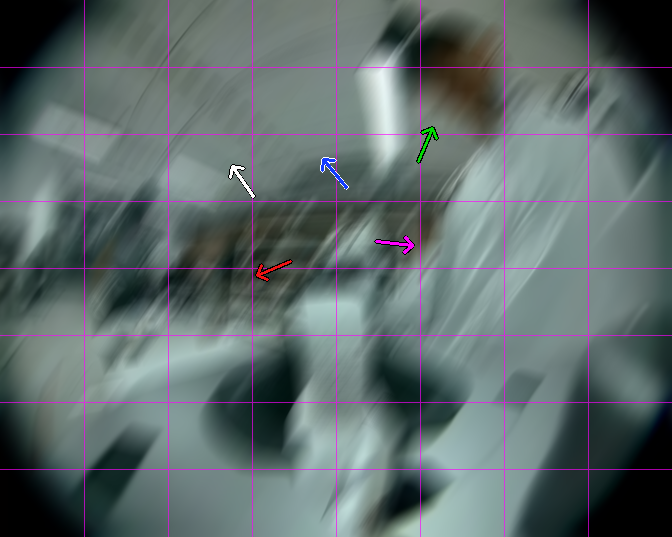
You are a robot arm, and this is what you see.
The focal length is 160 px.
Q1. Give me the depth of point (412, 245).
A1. Seen from the camera, point (412, 245) lies at a depth of 285 centimetres.

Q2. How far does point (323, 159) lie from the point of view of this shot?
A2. The camera depth at point (323, 159) is 235 centimetres.

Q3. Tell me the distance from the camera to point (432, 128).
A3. The z-distance from the camera to point (432, 128) is 144 centimetres.

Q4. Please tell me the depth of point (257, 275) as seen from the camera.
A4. From the look of it, point (257, 275) is 318 centimetres from the camera.

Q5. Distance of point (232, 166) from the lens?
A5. Relative to the camera, point (232, 166) sits at a depth of 243 centimetres.

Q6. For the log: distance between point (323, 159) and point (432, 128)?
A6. The straight-line distance between point (323, 159) and point (432, 128) is 166 centimetres.

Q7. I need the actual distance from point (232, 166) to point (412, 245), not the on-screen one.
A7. The distance of point (232, 166) from point (412, 245) is about 373 centimetres.

